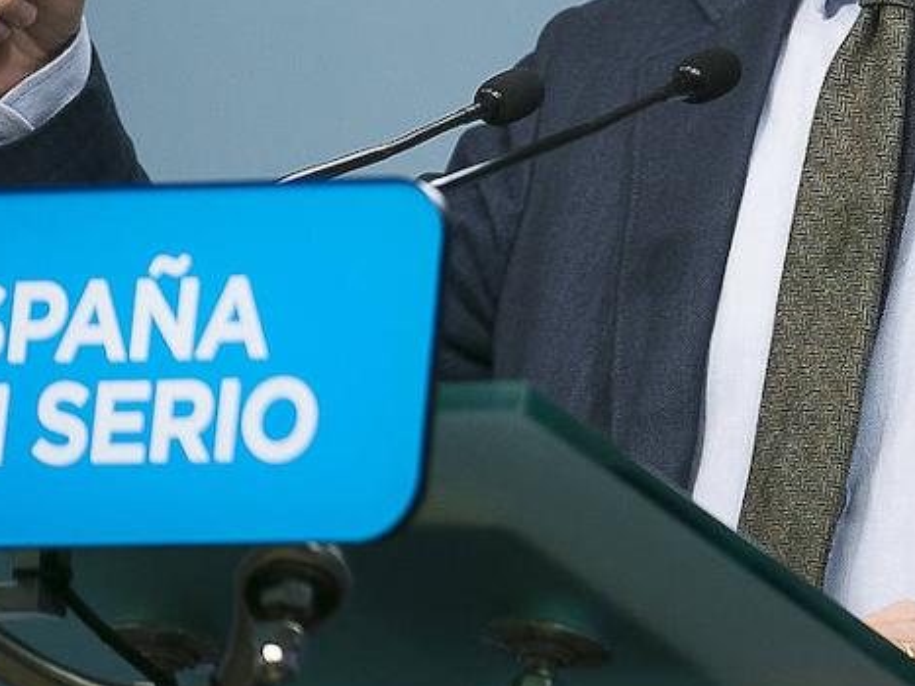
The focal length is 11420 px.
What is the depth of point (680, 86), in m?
4.295
